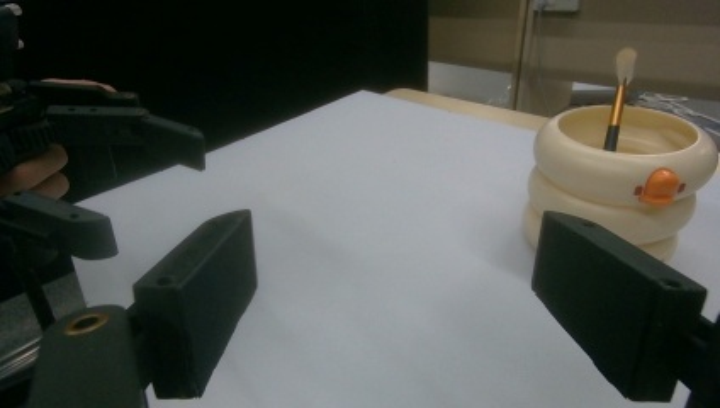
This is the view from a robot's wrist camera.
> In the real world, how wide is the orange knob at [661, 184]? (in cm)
approximately 1.8 cm
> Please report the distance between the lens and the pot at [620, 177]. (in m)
approximately 0.217 m
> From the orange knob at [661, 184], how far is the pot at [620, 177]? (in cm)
approximately 2.0 cm
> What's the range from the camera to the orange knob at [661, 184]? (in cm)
approximately 20.8 cm
